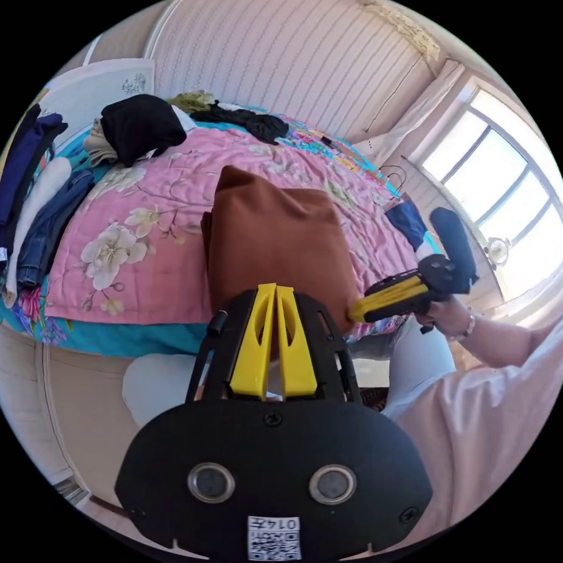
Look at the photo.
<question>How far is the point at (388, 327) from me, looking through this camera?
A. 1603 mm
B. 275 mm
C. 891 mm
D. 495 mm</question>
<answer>D.</answer>
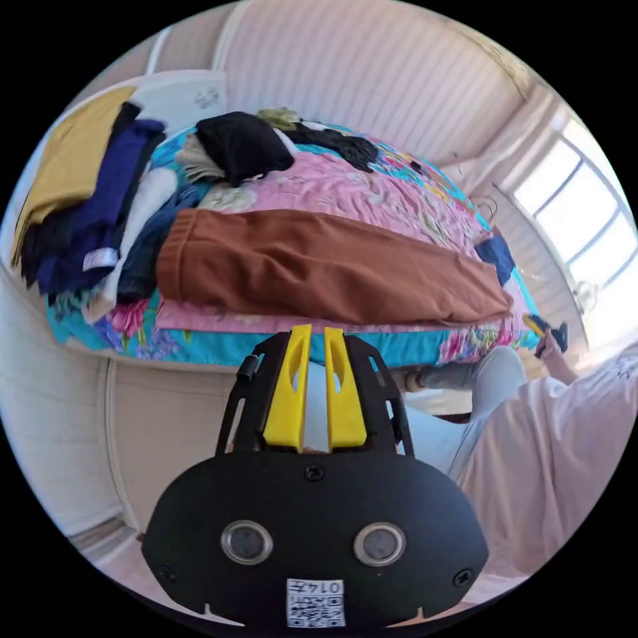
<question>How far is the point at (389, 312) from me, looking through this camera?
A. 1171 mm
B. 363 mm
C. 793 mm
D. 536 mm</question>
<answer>B.</answer>
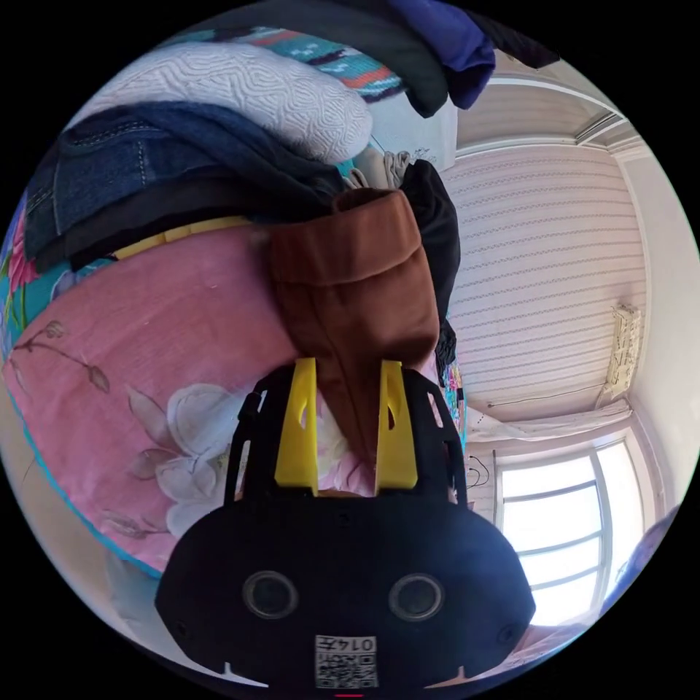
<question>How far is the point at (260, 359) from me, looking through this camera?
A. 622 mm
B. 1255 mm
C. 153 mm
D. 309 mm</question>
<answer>C.</answer>
